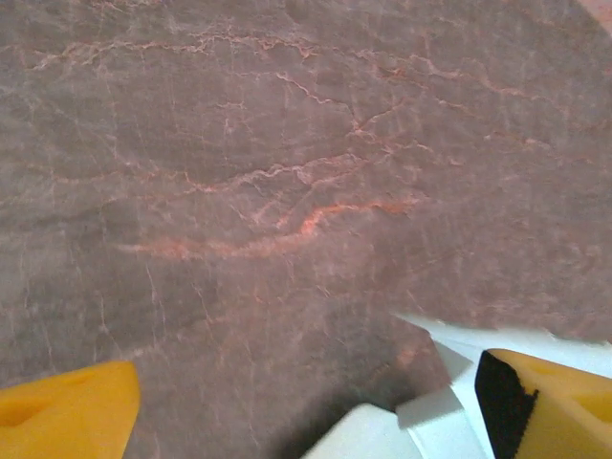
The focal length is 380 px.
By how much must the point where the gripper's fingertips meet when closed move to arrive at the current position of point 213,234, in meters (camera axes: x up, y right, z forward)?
(0.033, -0.045, 0.096)

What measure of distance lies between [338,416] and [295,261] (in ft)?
0.33

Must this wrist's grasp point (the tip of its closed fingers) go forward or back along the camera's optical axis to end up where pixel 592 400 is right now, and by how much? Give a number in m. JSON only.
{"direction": "back", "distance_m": 0.024}

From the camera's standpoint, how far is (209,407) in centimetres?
18.9

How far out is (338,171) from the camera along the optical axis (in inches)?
8.80

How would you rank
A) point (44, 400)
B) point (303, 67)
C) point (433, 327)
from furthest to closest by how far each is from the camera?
point (433, 327), point (303, 67), point (44, 400)

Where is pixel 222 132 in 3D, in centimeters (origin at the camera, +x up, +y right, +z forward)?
(5.0, -4.0, 19.1)

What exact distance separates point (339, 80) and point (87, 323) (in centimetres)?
18.5

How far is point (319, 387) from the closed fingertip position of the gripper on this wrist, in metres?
0.14

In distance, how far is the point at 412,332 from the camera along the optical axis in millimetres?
251

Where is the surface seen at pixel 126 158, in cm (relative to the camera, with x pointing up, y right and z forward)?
(3.3, -8.0, 17.0)

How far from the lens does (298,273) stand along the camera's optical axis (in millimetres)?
211

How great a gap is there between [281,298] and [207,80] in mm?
120

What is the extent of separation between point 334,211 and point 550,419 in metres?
0.16

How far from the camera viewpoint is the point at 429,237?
258 millimetres

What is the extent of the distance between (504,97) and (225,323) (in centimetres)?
27.2

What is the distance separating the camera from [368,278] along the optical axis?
0.769ft

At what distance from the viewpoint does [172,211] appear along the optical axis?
0.18 metres

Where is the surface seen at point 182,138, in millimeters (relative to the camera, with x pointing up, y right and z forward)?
(45, -58, 182)

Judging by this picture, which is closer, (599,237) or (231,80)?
(231,80)

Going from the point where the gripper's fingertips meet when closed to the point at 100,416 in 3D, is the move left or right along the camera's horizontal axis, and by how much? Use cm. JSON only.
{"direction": "left", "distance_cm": 4.4}

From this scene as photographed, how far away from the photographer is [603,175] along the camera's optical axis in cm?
36.7

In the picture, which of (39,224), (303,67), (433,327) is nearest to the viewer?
(39,224)

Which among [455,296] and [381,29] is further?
[455,296]

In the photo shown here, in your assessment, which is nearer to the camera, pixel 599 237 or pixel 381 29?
pixel 381 29

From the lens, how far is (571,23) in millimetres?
339

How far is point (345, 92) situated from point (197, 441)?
0.21m
